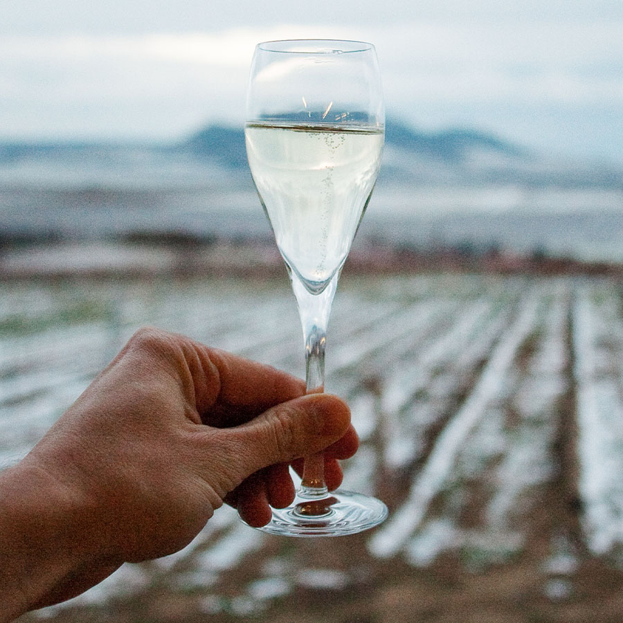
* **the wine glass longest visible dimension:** 20.5cm.
